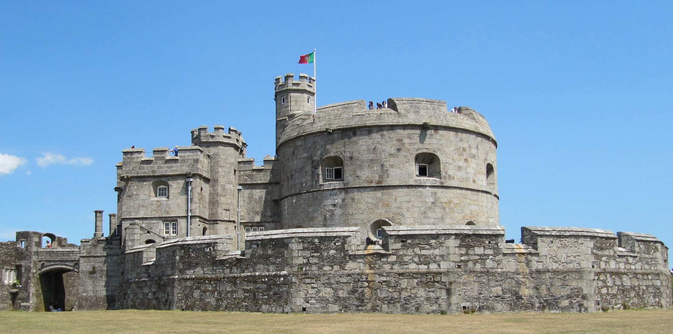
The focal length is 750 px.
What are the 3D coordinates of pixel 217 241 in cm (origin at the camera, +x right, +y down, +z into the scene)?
(-377, 236, 2364)

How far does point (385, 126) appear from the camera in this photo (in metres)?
30.6

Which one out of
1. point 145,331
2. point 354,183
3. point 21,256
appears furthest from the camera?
point 21,256

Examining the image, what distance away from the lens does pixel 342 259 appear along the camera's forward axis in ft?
71.5

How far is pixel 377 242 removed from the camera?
24108 mm

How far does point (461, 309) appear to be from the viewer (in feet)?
69.6

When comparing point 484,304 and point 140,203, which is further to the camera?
point 140,203

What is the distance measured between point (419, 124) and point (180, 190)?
11707 mm

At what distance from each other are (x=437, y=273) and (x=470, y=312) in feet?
4.68

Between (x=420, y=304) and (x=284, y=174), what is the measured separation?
45.0ft

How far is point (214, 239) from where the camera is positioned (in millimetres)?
23749

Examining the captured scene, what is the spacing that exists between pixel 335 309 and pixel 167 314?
16.5 ft

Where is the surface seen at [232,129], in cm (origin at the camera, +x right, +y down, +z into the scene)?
(-528, -190, 3781)

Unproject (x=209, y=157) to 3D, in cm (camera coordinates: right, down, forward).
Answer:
(-627, -45, 3681)

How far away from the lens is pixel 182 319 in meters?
19.9

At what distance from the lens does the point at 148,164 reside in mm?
34844

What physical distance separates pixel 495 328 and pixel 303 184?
16.2 metres

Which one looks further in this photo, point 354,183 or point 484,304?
point 354,183

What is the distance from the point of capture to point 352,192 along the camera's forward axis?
3047 cm

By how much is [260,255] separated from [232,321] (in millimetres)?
3747

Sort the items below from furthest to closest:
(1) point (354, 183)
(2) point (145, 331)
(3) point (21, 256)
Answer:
(3) point (21, 256) → (1) point (354, 183) → (2) point (145, 331)

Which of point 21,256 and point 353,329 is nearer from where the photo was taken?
point 353,329

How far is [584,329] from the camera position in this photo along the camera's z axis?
1653 cm
